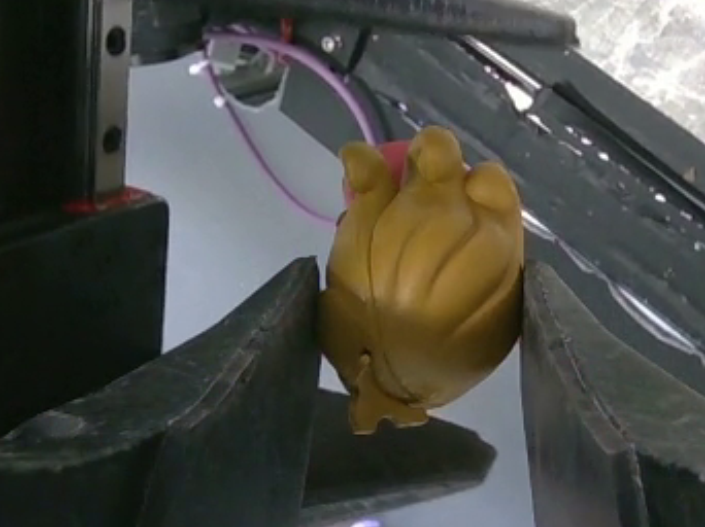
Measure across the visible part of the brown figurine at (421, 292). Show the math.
Physical span ~ 5.1 cm
Endpoints: (421, 132), (421, 423)
Span in pixels = 423 - 132 = 291 px
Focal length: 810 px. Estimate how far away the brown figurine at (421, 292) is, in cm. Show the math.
Distance from the camera = focal length * physical span / span in pixels = 810 * 5.1 / 291 = 14.2 cm
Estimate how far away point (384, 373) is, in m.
0.133
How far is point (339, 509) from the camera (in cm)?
14.2
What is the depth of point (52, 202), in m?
0.155
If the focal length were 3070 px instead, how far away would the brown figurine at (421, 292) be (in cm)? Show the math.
Distance from the camera = focal length * physical span / span in pixels = 3070 * 5.1 / 291 = 53.8 cm
